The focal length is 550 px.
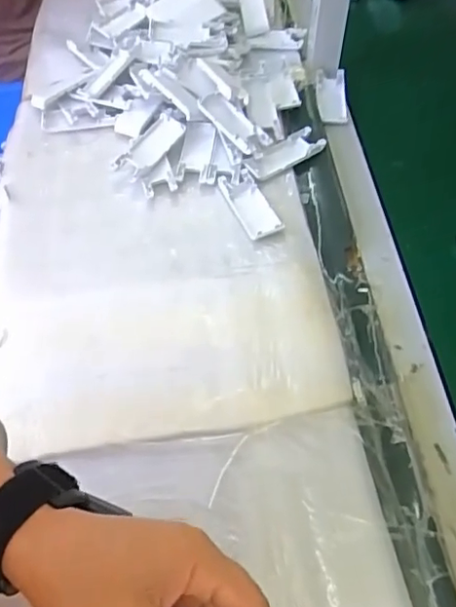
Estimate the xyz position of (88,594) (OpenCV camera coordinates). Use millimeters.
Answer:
(-61, 126, 244)

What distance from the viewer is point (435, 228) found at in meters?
0.663

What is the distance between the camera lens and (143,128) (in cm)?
71.4

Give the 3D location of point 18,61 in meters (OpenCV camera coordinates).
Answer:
(-0.422, -0.485, 1.079)

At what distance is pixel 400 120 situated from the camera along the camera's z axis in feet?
3.801

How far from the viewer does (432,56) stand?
108.7 cm

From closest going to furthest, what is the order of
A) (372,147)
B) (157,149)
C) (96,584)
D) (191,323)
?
(96,584) < (191,323) < (157,149) < (372,147)

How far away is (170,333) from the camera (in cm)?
55.6

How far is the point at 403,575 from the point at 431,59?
981 millimetres

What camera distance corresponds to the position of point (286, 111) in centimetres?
75.7

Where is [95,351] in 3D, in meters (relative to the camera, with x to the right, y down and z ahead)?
(-0.130, 0.047, 0.543)

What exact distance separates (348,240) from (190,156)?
224mm

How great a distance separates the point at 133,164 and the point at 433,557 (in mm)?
512

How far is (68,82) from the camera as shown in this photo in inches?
29.75

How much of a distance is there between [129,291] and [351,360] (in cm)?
23.9

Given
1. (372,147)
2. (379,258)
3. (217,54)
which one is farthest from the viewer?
(372,147)

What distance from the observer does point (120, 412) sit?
510 millimetres

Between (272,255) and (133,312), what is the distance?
0.535 ft

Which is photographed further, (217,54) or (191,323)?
(217,54)

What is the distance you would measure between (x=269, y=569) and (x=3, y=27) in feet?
3.438

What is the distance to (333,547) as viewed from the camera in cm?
45.9

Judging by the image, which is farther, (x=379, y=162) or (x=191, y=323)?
(x=379, y=162)

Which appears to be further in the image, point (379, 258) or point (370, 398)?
point (379, 258)
